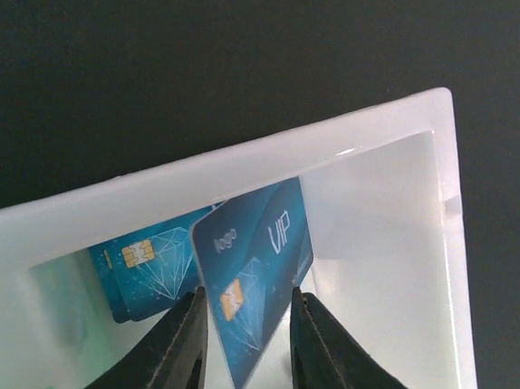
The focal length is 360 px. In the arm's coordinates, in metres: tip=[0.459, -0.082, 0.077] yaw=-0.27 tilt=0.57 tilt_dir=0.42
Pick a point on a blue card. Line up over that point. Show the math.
Blue card: at (253, 250)
Where the gripper would land: (227, 291)
Error right in the picture ≈ 0.014 m
Error up in the picture ≈ 0.008 m
Picture right, in the arm's axes = (cos(yaw), sin(yaw)) = (cos(-0.27), sin(-0.27)) = (0.964, -0.267)
Picture up, in the arm's axes = (-sin(yaw), cos(yaw)) = (0.267, 0.964)
Move = error right · picture right + error up · picture up = 0.014 · (0.964, -0.267) + 0.008 · (0.267, 0.964) = (0.016, 0.004) m
Goal = tip + move = (0.459, -0.082) + (0.016, 0.004) = (0.475, -0.078) m
Length of the move = √(0.016² + 0.004²) = 0.016 m
Lined up already (within 0.02 m)? 0.016 < 0.02, so yes
